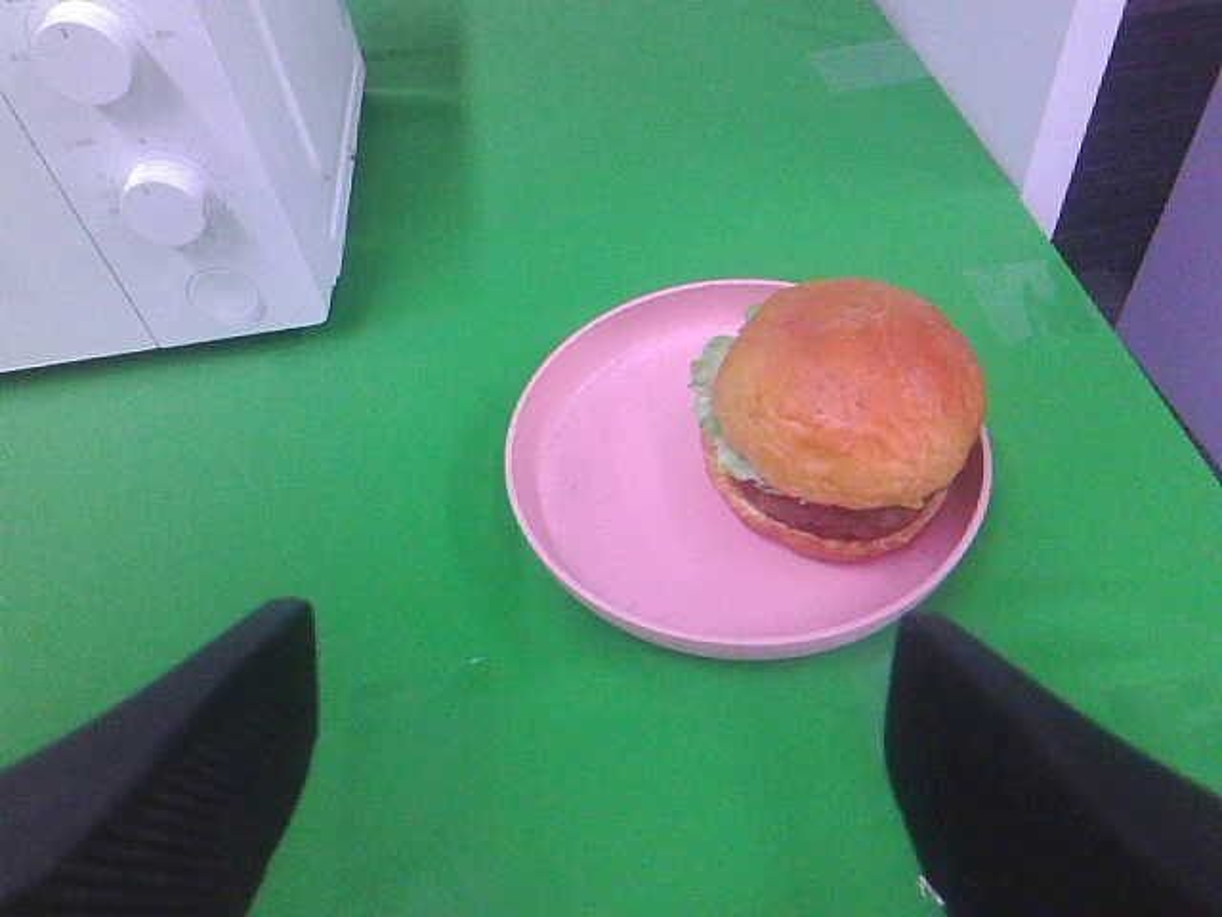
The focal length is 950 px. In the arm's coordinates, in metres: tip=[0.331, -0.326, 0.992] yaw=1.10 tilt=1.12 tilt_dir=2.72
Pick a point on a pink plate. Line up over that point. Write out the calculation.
Pink plate: at (611, 476)
Spot straight below the gripper: below the image
Error right in the image ≈ -0.020 m
Error up in the image ≈ 0.224 m
Image right, in the arm's axes = (cos(yaw), sin(yaw)) = (cos(1.10), sin(1.10)) = (0.454, 0.891)
Image up, in the arm's axes = (-sin(yaw), cos(yaw)) = (-0.891, 0.454)
Move = error right × image right + error up × image up = -0.020 × (0.454, 0.891) + 0.224 × (-0.891, 0.454) = (-0.209, 0.084) m
New position = tip + move = (0.331, -0.326) + (-0.209, 0.084) = (0.122, -0.242) m
Distance to move = √((-0.209)² + 0.084²) = 0.225 m
Lined up before the move (within 0.02 m)? 0.225 ≥ 0.02, so no
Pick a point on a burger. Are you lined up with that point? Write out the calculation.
Burger: at (848, 411)
Spot straight below the gripper: below the image
Error right in the image ≈ 0.065 m
Error up in the image ≈ 0.165 m
Image right, in the arm's axes = (cos(yaw), sin(yaw)) = (cos(1.10), sin(1.10)) = (0.454, 0.891)
Image up, in the arm's axes = (-sin(yaw), cos(yaw)) = (-0.891, 0.454)
Move = error right × image right + error up × image up = 0.065 × (0.454, 0.891) + 0.165 × (-0.891, 0.454) = (-0.118, 0.133) m
New position = tip + move = (0.331, -0.326) + (-0.118, 0.133) = (0.213, -0.193) m
Distance to move = √((-0.118)² + 0.133²) = 0.178 m
Lined up (within 0.02 m)? 0.178 ≥ 0.02, so no
